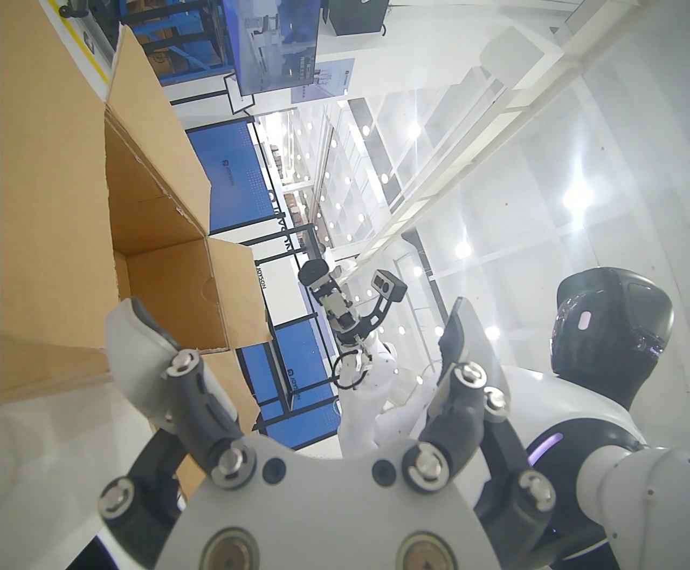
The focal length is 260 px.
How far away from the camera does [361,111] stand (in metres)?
4.859

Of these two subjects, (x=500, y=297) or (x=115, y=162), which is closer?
(x=115, y=162)

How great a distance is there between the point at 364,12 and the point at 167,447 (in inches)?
161.71

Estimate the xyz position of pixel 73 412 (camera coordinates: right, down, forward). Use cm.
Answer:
(-30.7, 14.7, 28.6)

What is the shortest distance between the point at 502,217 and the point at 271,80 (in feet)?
15.679

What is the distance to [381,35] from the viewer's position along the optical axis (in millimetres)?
3048

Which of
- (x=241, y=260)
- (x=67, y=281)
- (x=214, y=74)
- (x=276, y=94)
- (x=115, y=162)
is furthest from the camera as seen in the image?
(x=276, y=94)

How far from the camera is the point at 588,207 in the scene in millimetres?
4110

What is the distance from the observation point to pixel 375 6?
8.708 feet

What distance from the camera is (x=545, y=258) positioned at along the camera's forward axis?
15.148ft

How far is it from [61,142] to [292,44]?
298.0 cm

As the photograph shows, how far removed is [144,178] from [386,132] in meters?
5.656

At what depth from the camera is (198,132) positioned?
337.7cm

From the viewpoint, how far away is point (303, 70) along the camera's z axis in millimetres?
2511

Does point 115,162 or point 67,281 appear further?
point 115,162

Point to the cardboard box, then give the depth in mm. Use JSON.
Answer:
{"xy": [54, 162], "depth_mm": 132}

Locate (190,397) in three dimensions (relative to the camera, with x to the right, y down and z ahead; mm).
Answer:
(-41, 32, 75)

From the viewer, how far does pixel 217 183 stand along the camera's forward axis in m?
3.349
